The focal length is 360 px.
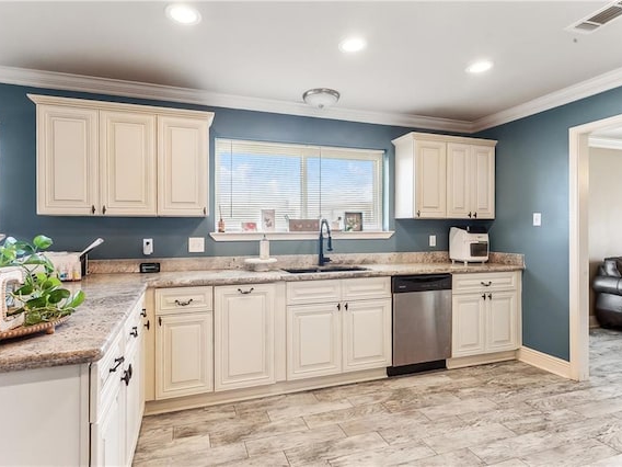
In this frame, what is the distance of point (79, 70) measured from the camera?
2642 millimetres

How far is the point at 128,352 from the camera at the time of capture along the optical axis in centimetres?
169

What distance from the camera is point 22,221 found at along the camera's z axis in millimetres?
2686

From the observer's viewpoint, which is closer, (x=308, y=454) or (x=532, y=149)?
(x=308, y=454)

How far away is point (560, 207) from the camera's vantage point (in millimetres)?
3231

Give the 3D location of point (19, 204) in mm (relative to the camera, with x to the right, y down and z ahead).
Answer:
(-2224, -221, 2680)

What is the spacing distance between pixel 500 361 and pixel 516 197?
1.63 metres

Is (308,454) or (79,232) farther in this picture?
(79,232)

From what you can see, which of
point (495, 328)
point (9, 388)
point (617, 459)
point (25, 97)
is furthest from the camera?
point (495, 328)

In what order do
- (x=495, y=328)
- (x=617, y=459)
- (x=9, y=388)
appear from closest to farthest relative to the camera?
(x=9, y=388), (x=617, y=459), (x=495, y=328)

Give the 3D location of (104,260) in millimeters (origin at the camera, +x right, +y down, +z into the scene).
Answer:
(-1668, 217, 2856)

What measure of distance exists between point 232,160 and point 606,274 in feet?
16.5

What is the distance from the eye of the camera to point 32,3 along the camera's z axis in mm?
1891

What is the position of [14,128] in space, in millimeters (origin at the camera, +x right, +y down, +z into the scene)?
(-2253, -795, 2674)

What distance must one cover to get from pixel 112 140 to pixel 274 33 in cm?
141

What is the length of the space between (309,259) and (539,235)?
85.7 inches

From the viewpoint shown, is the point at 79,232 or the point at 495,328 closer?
the point at 79,232

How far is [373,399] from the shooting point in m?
2.72

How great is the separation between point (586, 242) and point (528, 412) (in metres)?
1.54

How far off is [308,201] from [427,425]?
84.2 inches

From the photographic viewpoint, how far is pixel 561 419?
8.02 feet

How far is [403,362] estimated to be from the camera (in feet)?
10.2

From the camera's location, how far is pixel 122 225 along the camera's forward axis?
115 inches
